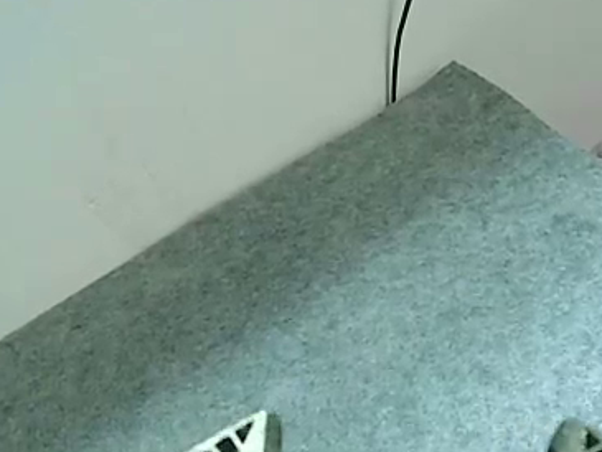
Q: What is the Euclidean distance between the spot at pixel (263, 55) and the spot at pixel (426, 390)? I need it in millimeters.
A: 220 millimeters
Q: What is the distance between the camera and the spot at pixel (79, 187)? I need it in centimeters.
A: 42.9 centimeters
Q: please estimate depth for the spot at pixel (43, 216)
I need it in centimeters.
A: 42.6 centimeters
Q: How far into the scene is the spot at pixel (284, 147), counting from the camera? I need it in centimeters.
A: 50.6 centimeters
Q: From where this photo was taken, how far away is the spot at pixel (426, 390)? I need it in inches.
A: 15.2 inches
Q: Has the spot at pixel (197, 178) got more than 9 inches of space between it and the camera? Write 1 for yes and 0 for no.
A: 1
